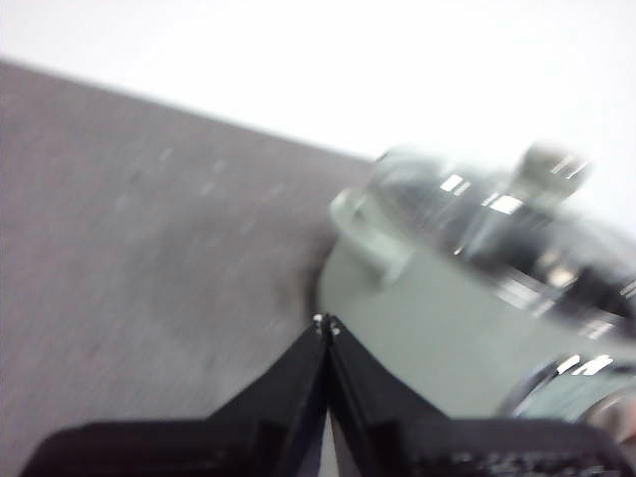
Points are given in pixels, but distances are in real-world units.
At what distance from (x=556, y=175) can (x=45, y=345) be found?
35.0 cm

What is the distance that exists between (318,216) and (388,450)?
52.7 centimetres

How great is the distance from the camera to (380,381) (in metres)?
0.092

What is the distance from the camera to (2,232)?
356mm

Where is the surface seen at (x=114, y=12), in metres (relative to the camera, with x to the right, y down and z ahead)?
(-0.277, -0.308, 0.634)

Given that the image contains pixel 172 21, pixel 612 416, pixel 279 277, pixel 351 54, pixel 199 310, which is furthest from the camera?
pixel 351 54

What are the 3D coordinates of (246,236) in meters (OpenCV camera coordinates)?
(-0.074, -0.002, 0.479)

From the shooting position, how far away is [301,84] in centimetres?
74.4

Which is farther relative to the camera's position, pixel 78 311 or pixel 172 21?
pixel 172 21

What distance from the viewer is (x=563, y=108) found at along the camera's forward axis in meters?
0.871

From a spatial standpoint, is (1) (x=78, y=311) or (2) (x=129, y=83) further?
(2) (x=129, y=83)

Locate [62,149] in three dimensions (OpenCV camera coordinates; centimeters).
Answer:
(-27.6, -9.6, 50.2)

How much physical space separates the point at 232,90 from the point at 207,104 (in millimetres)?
46

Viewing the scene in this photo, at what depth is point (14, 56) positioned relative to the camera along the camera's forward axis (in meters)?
0.636

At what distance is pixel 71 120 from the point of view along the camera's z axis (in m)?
0.570

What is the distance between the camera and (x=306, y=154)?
774mm

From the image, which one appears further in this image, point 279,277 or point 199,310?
point 279,277

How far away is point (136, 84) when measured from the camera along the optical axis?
0.689 metres

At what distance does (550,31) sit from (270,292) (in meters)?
0.701

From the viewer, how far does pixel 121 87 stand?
2.256ft

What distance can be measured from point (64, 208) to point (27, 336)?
158mm

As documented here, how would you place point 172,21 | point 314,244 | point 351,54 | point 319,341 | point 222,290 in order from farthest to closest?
point 351,54
point 172,21
point 314,244
point 222,290
point 319,341
